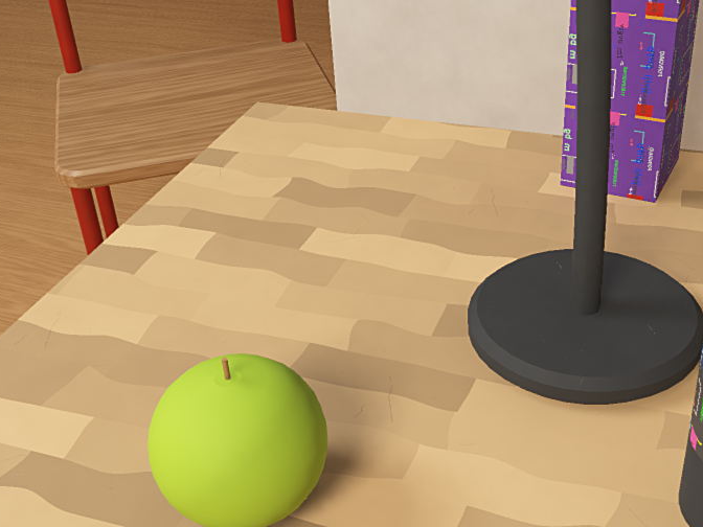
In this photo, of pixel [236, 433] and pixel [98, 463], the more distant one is pixel [98, 463].
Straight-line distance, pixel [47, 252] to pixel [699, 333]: 179.5 centimeters.
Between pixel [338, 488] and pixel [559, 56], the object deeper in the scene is pixel [559, 56].
